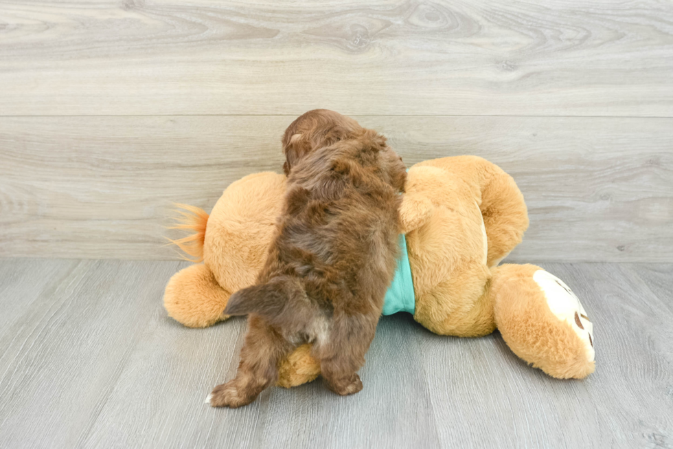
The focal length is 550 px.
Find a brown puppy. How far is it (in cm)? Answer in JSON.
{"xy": [323, 258], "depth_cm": 52.8}
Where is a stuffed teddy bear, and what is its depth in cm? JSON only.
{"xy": [428, 269], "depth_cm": 60.3}
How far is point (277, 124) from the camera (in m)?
0.729
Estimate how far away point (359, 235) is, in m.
0.535
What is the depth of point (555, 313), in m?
0.574
